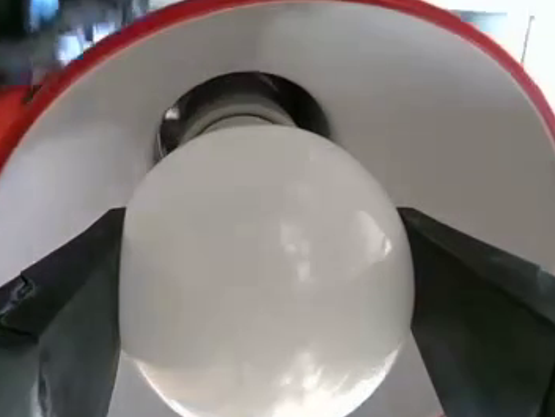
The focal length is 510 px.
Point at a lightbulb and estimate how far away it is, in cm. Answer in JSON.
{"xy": [266, 291], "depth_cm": 8.6}
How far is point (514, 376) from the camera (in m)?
0.067
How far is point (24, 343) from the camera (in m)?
0.057
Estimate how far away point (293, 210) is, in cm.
8.9
